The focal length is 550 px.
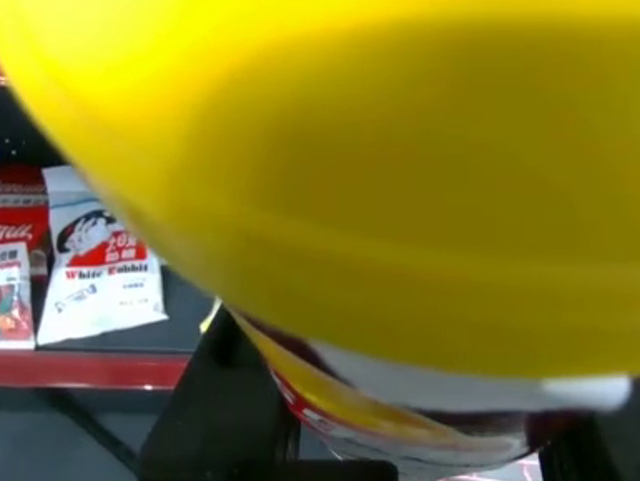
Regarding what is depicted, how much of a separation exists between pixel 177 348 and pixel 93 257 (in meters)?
0.146

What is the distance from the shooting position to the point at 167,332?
63.6 cm

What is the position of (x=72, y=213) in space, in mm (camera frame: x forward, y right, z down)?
(674, -294, -32)

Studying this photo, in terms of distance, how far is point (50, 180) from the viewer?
2.254ft

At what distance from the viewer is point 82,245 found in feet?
2.152

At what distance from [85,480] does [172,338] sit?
45.7cm

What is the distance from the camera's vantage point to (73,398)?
0.983m

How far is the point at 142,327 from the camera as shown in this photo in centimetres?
63.6

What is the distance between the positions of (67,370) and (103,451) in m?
0.382

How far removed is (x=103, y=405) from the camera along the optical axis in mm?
979

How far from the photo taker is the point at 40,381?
2.109 feet

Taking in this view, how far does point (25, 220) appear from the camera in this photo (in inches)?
26.49

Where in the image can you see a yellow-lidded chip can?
(448, 125)

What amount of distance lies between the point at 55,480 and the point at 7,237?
1.581ft

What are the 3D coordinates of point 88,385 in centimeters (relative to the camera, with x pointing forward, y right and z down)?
(64.2, -25.9, 16.3)
